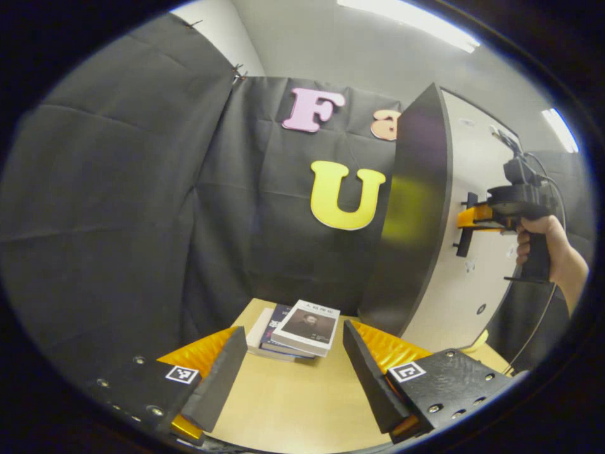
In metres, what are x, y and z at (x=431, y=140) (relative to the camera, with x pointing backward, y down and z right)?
(-0.401, -0.256, 0.339)

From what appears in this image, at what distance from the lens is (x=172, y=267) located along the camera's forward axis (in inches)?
28.49

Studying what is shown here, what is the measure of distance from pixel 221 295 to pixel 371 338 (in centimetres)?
94.1

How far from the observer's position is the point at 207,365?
79 mm

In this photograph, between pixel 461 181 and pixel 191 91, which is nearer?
pixel 461 181

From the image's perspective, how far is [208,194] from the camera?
863 mm

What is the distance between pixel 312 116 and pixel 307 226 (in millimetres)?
650

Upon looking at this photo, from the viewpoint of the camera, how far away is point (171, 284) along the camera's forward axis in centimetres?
71.4

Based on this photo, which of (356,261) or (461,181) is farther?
(356,261)

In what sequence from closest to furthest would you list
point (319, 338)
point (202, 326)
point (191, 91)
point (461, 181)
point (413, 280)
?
point (461, 181) < point (413, 280) < point (319, 338) < point (191, 91) < point (202, 326)

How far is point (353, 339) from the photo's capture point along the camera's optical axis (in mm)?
118

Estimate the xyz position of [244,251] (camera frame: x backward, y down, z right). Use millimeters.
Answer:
(-902, 128, -270)

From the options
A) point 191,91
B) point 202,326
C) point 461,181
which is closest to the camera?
point 461,181

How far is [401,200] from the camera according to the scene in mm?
581

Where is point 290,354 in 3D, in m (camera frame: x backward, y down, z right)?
(-0.489, 0.432, -0.031)

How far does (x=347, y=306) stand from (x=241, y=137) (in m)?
1.091

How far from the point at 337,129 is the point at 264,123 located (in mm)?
371

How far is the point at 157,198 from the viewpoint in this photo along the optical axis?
2.034 feet

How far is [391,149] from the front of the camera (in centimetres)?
89.4

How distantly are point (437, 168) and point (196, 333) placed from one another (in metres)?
1.333

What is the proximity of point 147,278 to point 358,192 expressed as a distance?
1008 mm

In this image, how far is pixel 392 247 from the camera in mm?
584

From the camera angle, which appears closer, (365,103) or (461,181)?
(461,181)
